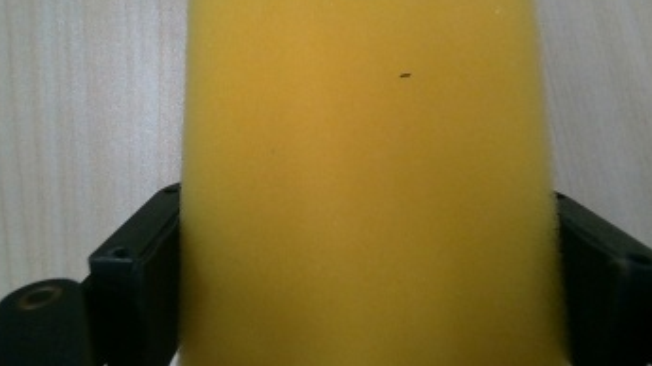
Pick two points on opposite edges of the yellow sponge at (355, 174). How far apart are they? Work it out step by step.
True size ≈ 6.3 cm
Endpoints: (184, 174), (549, 174)
Apparent size = 549 - 184 = 365 px
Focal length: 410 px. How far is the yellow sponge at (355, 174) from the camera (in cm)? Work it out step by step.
Distance = focal length * true size / apparent size = 410 * 6.3 / 365 = 7.1 cm
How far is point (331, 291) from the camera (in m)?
0.066
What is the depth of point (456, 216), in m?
0.067
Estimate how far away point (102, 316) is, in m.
0.063
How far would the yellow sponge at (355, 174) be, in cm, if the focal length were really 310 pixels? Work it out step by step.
Distance = focal length * true size / apparent size = 310 * 6.3 / 365 = 5.4 cm
